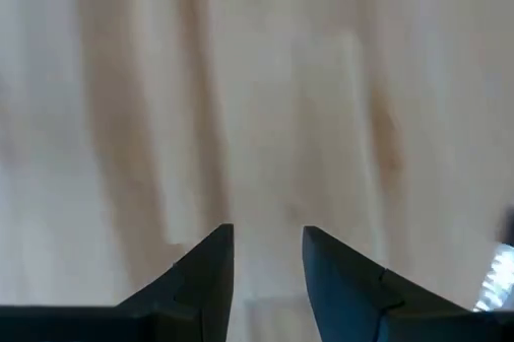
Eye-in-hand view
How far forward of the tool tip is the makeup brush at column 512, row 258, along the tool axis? Roughly 0.060 m ahead of the tips.
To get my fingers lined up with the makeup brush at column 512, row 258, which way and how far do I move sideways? Probably 0.138 m right.
